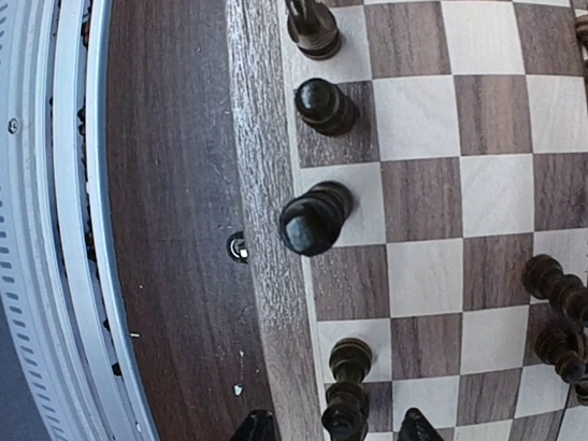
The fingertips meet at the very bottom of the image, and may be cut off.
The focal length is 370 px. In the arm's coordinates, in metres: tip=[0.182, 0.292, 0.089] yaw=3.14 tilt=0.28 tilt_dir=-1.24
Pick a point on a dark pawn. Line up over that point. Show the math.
Dark pawn: at (313, 219)
Spot straight below the gripper: (340, 390)
Error right in the picture ≈ -0.004 m
Error up in the picture ≈ 0.058 m
Picture right, in the arm's axes = (cos(yaw), sin(yaw)) = (cos(3.14), sin(3.14)) = (-1.000, 0.002)
Picture up, in the arm's axes = (-sin(yaw), cos(yaw)) = (-0.002, -1.000)
Move = error right · picture right + error up · picture up = -0.004 · (-1.000, 0.002) + 0.058 · (-0.002, -1.000) = (0.004, -0.058) m
Target = tip + move = (0.182, 0.292) + (0.004, -0.058) = (0.186, 0.234) m
Length of the move = √(0.004² + (-0.058)²) = 0.058 m
Lined up to begin with (within 0.02 m)? 0.058 ≥ 0.02, so no
